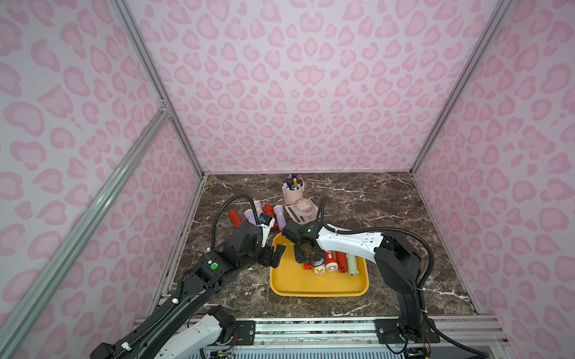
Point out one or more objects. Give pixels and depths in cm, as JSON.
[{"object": "pink metal pen bucket", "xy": [292, 197], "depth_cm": 107.4}]
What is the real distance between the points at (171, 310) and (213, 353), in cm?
41.2
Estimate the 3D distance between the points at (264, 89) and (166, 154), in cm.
50.9
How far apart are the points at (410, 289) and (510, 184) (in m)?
0.557
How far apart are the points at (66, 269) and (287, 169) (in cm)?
93.6
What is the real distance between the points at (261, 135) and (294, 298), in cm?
73.5
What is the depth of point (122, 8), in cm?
69.1
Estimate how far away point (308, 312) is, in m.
0.791
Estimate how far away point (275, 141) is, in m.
1.118
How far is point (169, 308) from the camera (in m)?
0.440
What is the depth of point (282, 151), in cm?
116.2
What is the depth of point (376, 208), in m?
1.081
